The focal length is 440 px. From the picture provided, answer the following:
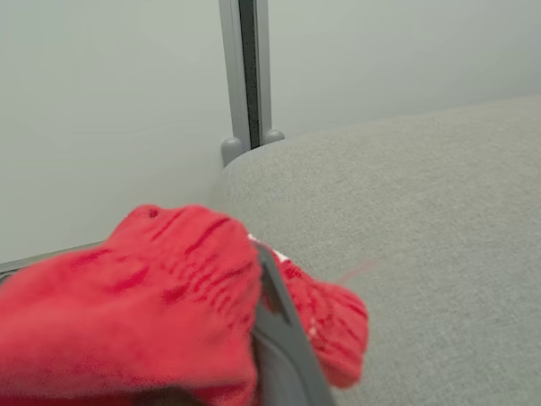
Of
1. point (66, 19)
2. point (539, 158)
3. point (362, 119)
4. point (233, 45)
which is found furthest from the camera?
point (362, 119)

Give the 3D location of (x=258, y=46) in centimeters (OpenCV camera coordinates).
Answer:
(-2.1, -25.3, 72.9)

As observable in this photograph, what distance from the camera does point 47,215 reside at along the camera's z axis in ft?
2.514

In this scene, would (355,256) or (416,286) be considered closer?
(416,286)

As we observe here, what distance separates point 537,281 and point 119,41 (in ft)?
2.030

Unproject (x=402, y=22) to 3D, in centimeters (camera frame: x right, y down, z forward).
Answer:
(22.1, -30.3, 77.7)

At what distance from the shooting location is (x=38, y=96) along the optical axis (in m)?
0.662

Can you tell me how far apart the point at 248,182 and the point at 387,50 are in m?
0.468

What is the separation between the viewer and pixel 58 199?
75.9cm

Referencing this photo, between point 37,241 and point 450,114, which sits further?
point 37,241

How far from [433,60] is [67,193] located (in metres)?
0.699

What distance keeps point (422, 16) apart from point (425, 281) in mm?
623

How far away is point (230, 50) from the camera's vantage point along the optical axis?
0.720m

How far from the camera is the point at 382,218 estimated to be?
36.2cm

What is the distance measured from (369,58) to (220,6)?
27.7 centimetres

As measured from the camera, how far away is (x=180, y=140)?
2.530ft

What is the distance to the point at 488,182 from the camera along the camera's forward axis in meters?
0.389

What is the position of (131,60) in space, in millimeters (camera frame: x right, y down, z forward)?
(-216, -220, 680)

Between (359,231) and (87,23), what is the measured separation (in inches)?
20.55

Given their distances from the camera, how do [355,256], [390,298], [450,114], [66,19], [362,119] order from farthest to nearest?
[362,119] > [66,19] > [450,114] > [355,256] > [390,298]

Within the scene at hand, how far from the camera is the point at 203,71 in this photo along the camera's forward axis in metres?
0.723

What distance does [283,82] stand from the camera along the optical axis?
2.544 ft

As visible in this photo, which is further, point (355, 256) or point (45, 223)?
point (45, 223)
